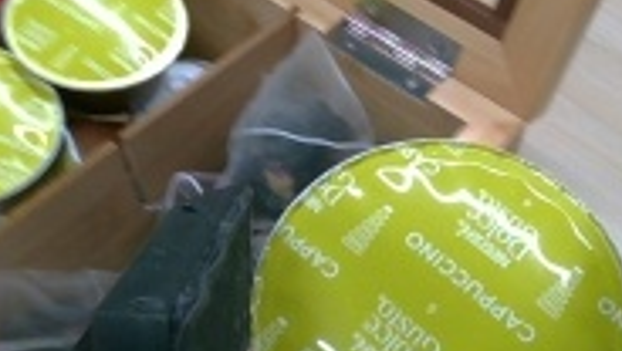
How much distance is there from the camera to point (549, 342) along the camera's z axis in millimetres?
80

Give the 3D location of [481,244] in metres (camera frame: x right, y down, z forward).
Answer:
(0.021, 0.008, 0.086)

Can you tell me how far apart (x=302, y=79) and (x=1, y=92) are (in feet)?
0.287

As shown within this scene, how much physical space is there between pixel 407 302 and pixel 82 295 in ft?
0.429

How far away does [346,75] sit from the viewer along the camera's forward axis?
0.752ft

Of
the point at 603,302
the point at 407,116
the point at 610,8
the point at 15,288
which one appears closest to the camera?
the point at 603,302

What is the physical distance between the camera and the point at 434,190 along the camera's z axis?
90mm

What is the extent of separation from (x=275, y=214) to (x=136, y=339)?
0.471 ft

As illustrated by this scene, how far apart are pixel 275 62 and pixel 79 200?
0.242ft

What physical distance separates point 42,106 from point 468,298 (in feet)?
0.564

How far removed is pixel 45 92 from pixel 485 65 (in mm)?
129

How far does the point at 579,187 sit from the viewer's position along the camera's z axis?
282 millimetres

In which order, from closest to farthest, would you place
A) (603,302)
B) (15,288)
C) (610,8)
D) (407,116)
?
(603,302) < (15,288) < (407,116) < (610,8)

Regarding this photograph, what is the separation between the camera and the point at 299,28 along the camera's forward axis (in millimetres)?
233

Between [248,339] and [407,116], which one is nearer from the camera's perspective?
[248,339]

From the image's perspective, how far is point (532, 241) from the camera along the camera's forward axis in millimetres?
86

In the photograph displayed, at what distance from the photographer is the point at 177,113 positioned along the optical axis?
0.698ft

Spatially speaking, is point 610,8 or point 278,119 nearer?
point 278,119

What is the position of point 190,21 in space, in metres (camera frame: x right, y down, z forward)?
(-0.043, -0.056, 0.273)

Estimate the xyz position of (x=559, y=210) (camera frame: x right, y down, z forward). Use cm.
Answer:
(3.1, 0.4, 8.8)

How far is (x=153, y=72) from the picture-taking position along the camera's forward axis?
0.742 feet

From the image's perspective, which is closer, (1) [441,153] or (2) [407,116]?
(1) [441,153]

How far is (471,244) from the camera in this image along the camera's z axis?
8.6 cm
